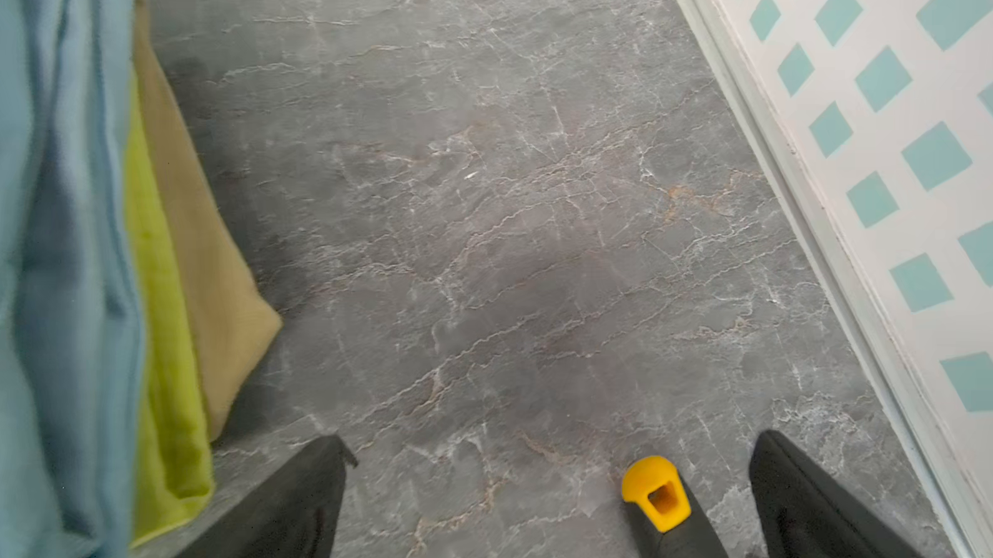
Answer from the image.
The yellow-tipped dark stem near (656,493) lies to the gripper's right.
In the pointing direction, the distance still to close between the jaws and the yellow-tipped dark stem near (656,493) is 4.8 centimetres.
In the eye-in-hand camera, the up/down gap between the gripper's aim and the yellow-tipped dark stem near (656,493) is 8.0 centimetres down.
